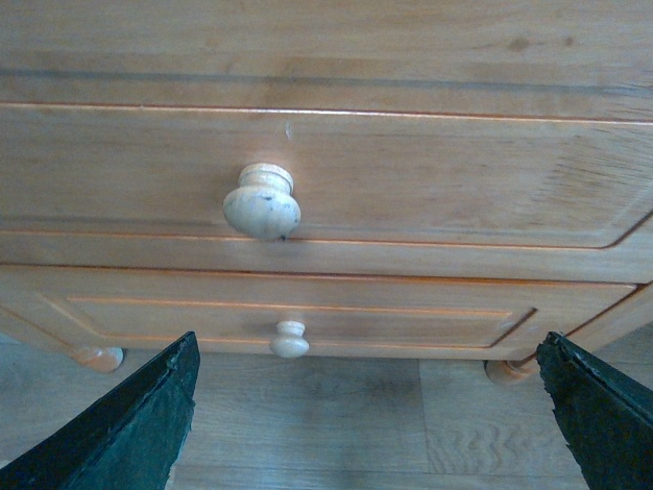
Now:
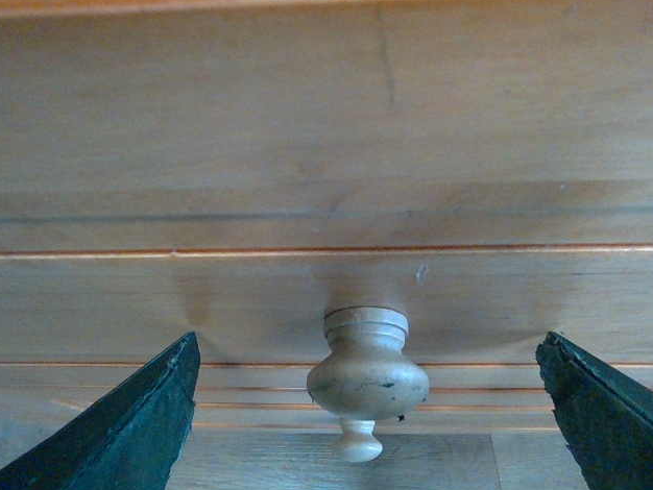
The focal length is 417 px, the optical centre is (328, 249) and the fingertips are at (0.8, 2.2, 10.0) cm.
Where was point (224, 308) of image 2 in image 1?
[175, 160]
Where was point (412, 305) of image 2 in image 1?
[292, 163]
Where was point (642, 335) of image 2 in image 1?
[449, 203]
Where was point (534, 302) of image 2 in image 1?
[366, 163]
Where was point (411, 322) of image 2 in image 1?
[295, 180]
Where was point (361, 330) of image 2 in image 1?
[259, 176]
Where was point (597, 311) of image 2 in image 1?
[408, 174]
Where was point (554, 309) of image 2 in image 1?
[381, 170]
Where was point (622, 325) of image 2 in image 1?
[436, 191]
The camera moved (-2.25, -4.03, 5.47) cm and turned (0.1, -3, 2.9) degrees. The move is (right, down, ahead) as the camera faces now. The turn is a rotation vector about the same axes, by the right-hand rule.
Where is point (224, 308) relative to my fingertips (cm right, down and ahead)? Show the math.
Same point in image 1: (175, 160)
Lens distortion: small
Corrected for the turn = (175, 160) rotated by (-0.1, 3, -2.9) degrees = (195, 170)
Shift in y = 170 − 308 = -138 px
Pixels from centre = 170 − 249 = -79 px
Depth = (focal length × move down − pixels from centre × move ahead) / shift = (417 × (-4.03) − (-79) × 5.47) / (-138) = (-1680.51 − (-432.13)) / (-138) = -1248.38 / (-138) = 9.0 cm
Right of the camera = (x − centre x) × depth / focal length = (224 − 328) × 9.0 / 417 = -2.2 cm
Down from the camera = (y − centre y) × depth / focal length = (308 − 249) × 9.0 / 417 = 1.3 cm
From the fingertips = (right, down, depth) − fingertips = (-2.2, 1.3, 9.0) − (0.8, 2.2, 10.0) = (-3.0, -0.9, -1.0) cm
Between the fingers? maybe
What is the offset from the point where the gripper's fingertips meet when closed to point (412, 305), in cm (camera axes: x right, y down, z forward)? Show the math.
Same point in image 1: (292, 163)
Lens distortion: small
Corrected for the turn = (292, 163) rotated by (-0.1, 3, -2.9) degrees = (310, 165)
Shift in y = 165 − 305 = -140 px
Pixels from centre = 165 − 249 = -84 px
Depth = (focal length × move down − pixels from centre × move ahead) / shift = (417 × (-4.03) − (-84) × 5.47) / (-140) = (-1680.51 − (-459.48)) / (-140) = -1221.03 / (-140) = 8.7 cm
Right of the camera = (x − centre x) × depth / focal length = (412 − 328) × 8.7 / 417 = 1.8 cm
Down from the camera = (y − centre y) × depth / focal length = (305 − 249) × 8.7 / 417 = 1.2 cm
From the fingertips = (right, down, depth) − fingertips = (1.8, 1.2, 8.7) − (0.8, 2.2, 10.0) = (1.0, -1.0, -1.3) cm
Between the fingers? maybe
